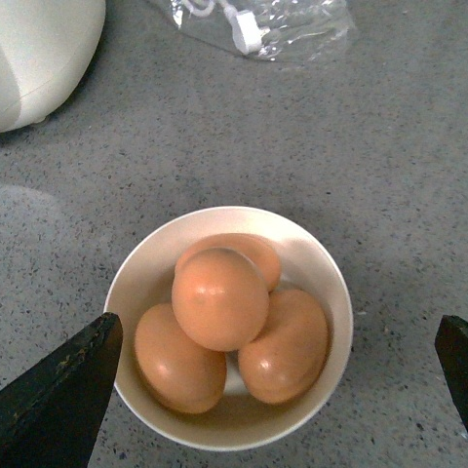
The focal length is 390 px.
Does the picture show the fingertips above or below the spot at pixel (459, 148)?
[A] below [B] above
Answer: A
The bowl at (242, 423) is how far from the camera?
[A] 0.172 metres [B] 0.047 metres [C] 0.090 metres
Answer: A
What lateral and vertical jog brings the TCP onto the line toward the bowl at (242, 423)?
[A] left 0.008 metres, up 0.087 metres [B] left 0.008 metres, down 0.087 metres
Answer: B
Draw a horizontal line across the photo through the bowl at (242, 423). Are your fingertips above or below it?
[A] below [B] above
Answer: B
